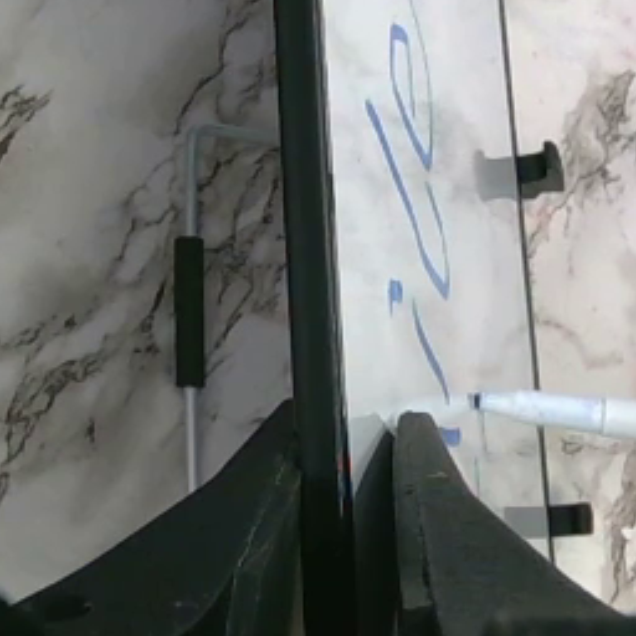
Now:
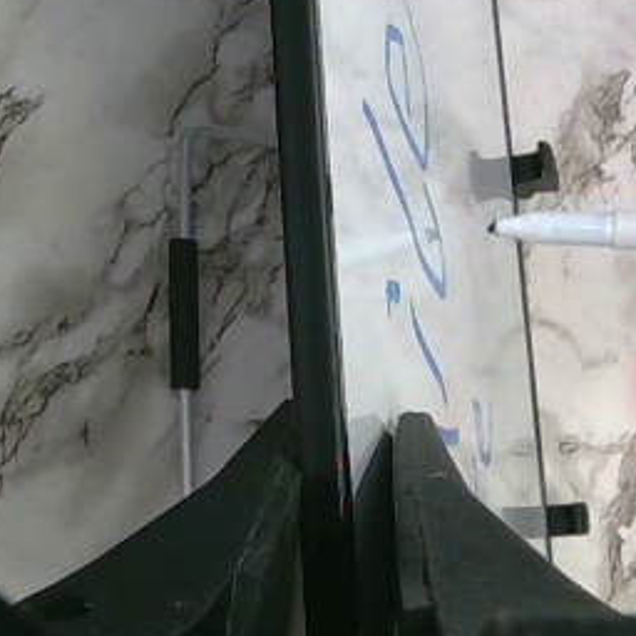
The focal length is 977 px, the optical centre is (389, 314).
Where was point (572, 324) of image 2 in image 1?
[576, 323]
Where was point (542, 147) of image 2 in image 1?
[547, 147]
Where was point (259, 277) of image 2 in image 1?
[265, 275]
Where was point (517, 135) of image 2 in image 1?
[523, 134]
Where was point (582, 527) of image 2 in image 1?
[586, 527]
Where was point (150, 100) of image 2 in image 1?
[156, 98]
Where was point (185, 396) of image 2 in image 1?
[190, 394]
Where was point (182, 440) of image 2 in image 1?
[187, 438]
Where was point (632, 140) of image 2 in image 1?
out of view
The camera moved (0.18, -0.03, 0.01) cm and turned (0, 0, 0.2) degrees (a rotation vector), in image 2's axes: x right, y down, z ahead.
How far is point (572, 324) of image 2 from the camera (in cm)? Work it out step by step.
In image 1: (576, 323)
Lens distortion: small
With the camera's turn undone = (576, 323) rotated by (0, 0, -0.2) degrees = (576, 322)
Parallax in x = 576 - 572 = 4 px, too small to triangulate
Estimated depth: about 45.3 cm
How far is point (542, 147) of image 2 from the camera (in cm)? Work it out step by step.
In image 1: (547, 147)
Lens distortion: small
With the camera's turn undone = (547, 147) rotated by (0, 0, -0.2) degrees = (546, 146)
Parallax in x = 546 - 542 = 4 px, too small to triangulate
Estimated depth: about 41.3 cm
